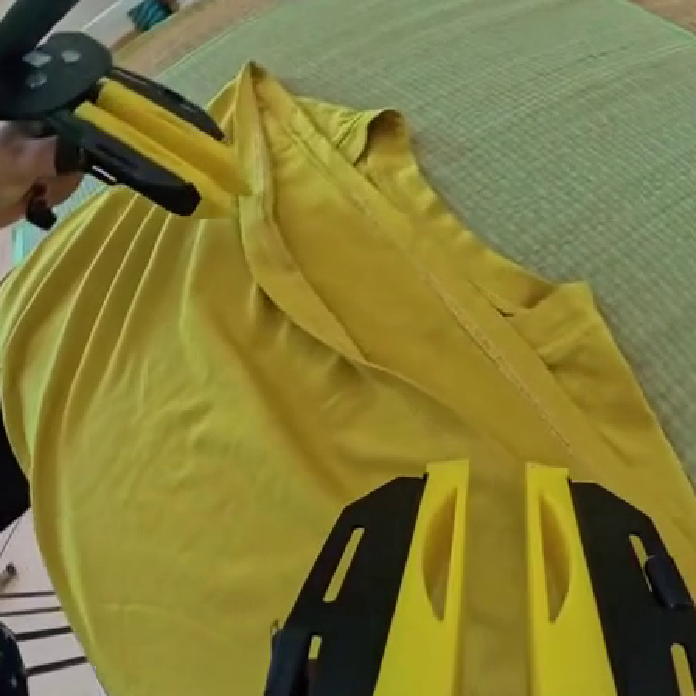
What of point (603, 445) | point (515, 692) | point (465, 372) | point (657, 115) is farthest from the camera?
point (657, 115)

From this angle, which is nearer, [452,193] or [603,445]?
[603,445]

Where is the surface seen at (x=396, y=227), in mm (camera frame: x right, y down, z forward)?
(31, -86, 315)

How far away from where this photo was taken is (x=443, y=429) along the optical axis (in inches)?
9.41

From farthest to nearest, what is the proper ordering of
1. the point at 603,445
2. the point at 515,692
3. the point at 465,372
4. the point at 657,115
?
the point at 657,115 > the point at 465,372 > the point at 603,445 > the point at 515,692

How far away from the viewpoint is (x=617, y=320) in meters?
0.242

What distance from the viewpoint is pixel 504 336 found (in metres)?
0.250

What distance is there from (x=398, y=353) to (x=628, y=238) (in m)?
0.180

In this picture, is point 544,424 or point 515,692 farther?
point 544,424

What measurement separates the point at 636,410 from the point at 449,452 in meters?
0.111

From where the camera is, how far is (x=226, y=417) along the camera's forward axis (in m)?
0.293

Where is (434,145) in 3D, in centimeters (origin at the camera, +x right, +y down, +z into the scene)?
(6.0, -17.1, 35.4)

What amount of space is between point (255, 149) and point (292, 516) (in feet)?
1.051

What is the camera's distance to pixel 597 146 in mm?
308

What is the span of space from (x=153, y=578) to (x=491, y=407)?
24.8 cm

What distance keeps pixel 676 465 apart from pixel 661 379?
0.056 m

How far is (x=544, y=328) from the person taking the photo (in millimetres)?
241

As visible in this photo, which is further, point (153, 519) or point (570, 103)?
point (570, 103)

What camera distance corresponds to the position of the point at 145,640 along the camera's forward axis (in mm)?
247

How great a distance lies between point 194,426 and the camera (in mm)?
298

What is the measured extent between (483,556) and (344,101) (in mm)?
423

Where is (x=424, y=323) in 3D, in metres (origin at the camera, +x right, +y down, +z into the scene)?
(0.047, -0.015, 0.274)

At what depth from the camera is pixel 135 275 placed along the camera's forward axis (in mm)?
386
